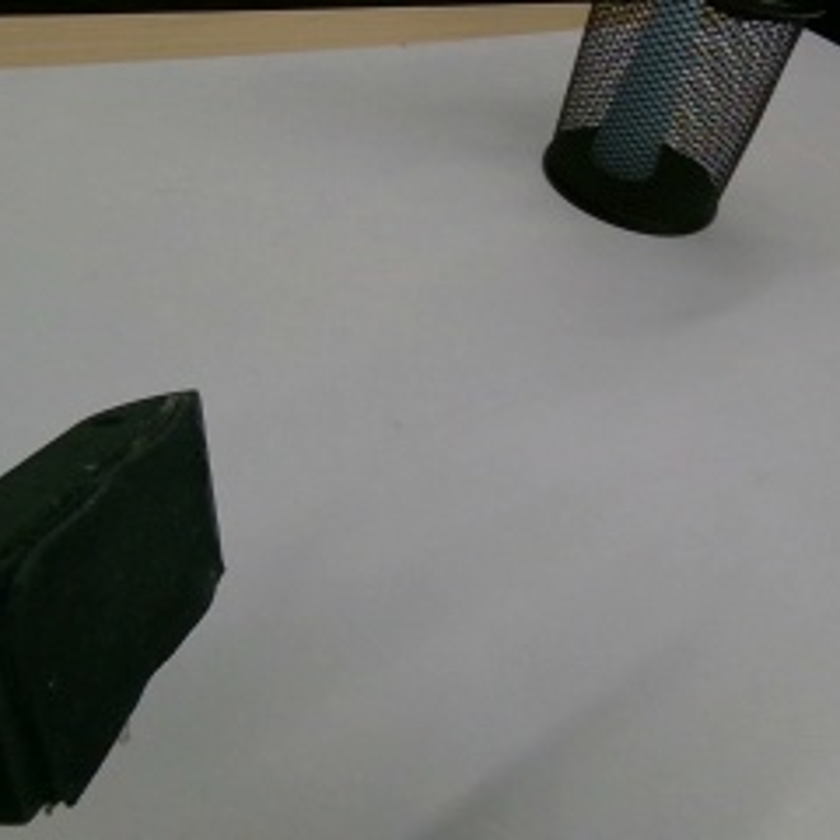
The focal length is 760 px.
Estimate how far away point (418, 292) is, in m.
0.259
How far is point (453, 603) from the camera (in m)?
0.181
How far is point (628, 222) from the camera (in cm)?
32.1
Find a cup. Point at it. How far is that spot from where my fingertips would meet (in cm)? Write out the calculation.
Where the fingertips would meet: at (599, 433), depth ≈ 11.2 cm
Cup: at (663, 120), depth ≈ 29.1 cm
Forward = object depth - fingertip depth = 29.1 - 11.2 = 17.9 cm
Right of the fingertips ≈ 4.1 cm
Down from the fingertips ≈ -11.7 cm
Total distance = √(forward² + right² + down²) = √(17.9² + 4.1² + (-11.7)²) = 21.8 cm
